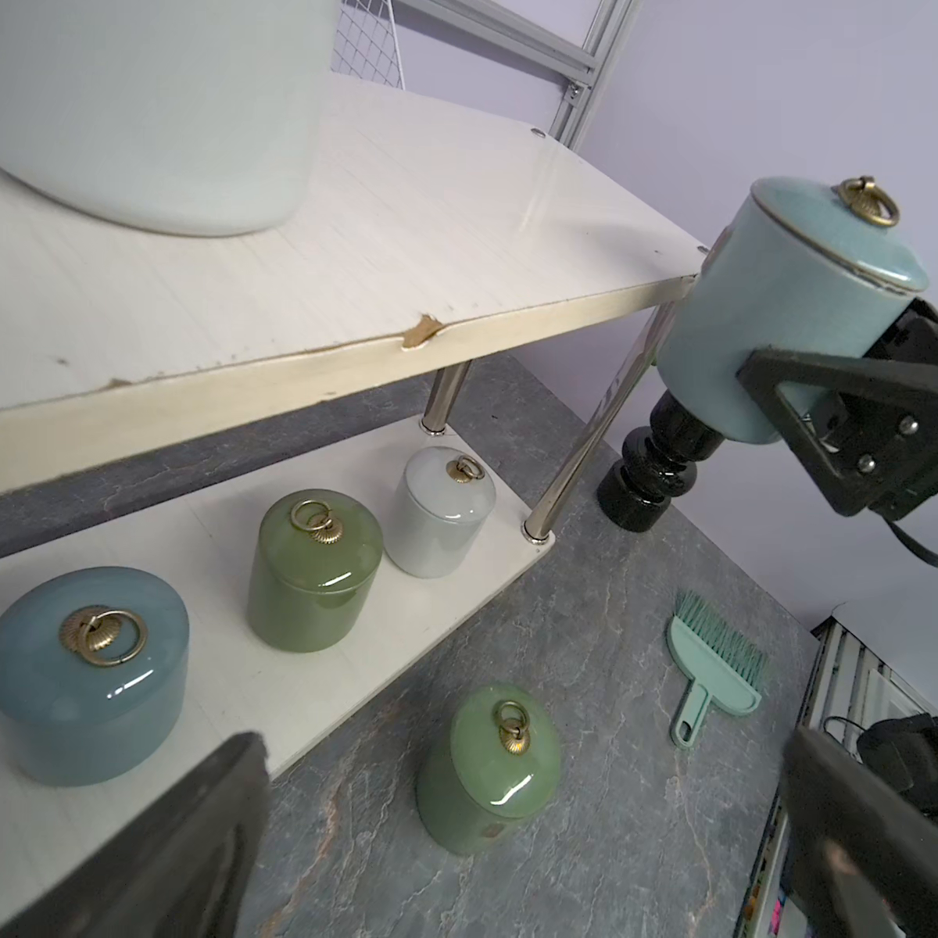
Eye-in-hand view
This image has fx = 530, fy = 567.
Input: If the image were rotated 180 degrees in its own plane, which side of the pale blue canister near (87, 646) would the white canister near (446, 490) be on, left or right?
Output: left
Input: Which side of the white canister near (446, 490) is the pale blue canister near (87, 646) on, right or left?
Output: left
